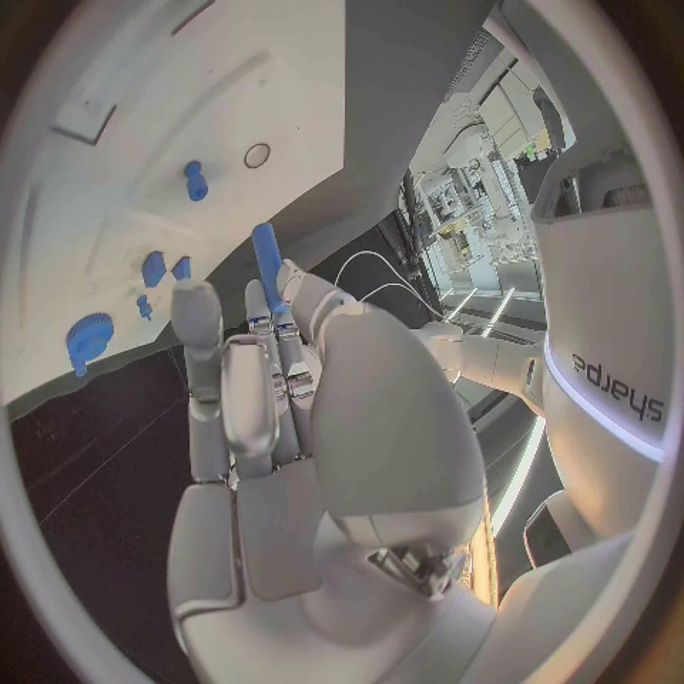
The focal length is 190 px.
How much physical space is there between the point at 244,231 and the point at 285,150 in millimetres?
108

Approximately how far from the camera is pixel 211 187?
0.117 metres

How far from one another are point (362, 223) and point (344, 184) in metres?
0.277

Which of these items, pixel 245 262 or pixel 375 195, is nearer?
pixel 245 262

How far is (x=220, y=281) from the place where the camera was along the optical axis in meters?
0.286

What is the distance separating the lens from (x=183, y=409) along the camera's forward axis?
2.219 ft

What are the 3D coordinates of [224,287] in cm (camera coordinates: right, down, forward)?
(-20.9, -8.2, 32.0)

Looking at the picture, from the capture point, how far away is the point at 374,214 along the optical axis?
49.5cm

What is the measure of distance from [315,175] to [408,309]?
0.573 metres

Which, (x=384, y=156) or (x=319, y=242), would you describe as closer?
(x=384, y=156)

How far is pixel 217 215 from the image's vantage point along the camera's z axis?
15.2cm

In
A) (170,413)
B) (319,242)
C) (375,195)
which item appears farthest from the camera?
(170,413)

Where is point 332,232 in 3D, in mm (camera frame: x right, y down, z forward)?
(-7, -216, 449)

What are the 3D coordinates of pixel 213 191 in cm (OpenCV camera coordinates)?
(-10.2, -10.0, 12.2)

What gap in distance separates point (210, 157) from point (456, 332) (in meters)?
0.500

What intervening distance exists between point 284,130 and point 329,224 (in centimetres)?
27.9

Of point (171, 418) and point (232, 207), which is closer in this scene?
point (232, 207)

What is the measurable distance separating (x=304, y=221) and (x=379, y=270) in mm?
424

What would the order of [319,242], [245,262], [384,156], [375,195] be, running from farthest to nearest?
[319,242], [375,195], [245,262], [384,156]

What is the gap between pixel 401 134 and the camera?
0.652ft

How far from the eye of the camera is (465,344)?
39.2 centimetres

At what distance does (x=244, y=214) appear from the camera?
18.1cm

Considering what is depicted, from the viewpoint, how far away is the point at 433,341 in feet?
1.349
